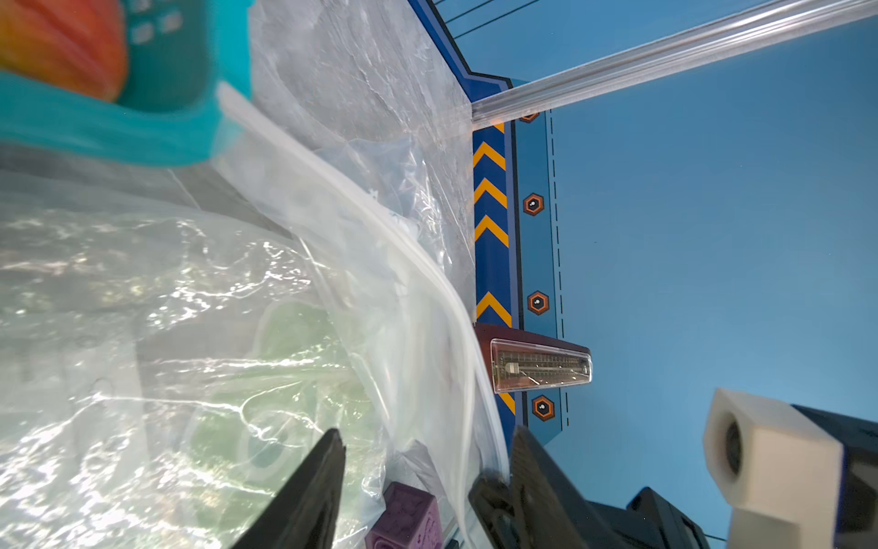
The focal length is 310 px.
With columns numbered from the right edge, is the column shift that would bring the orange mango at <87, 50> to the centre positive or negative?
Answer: negative
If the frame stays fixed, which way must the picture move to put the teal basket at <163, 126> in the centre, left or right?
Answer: right
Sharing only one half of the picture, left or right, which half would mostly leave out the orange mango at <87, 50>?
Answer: right
